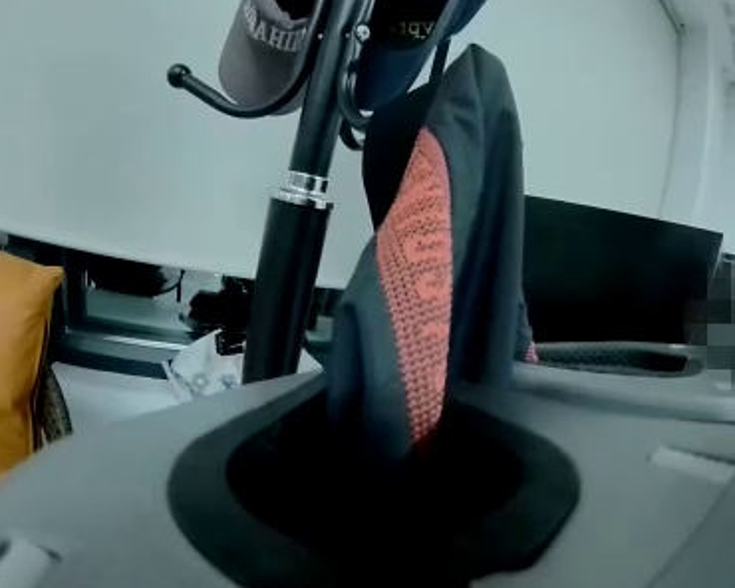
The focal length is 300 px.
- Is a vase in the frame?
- No
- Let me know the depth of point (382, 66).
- 21 centimetres
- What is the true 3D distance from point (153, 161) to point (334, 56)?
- 47 centimetres
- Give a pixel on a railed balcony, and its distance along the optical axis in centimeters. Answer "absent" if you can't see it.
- absent
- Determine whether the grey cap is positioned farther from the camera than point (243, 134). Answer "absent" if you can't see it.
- No
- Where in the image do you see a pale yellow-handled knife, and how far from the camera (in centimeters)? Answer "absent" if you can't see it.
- absent
